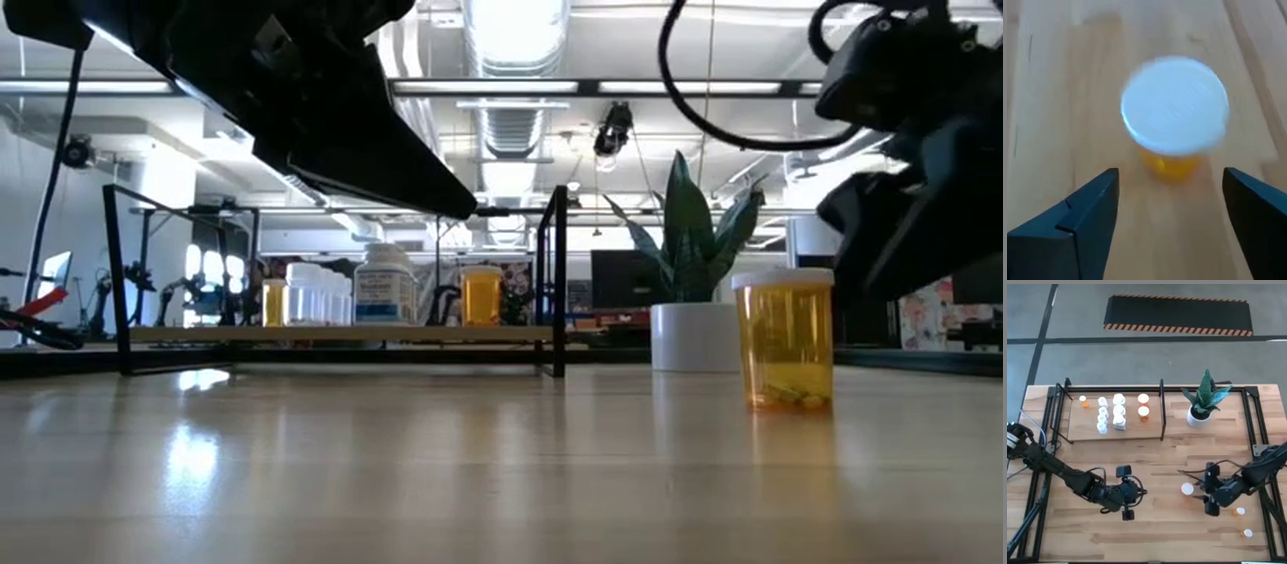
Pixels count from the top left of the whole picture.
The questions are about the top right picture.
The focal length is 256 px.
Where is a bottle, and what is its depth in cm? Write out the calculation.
Position in the image: (1174, 109)
Endpoints: (1140, 146), (1213, 72)
Apparent size = √((1213 - 1140)² + (146 - 72)²) = 104 px
True size ≈ 4.3 cm
Distance = focal length · true size / apparent size = 256 · 4.3 / 104 = 10.6 cm
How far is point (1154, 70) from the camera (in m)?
0.11
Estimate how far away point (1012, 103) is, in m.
0.19
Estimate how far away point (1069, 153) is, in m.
0.17
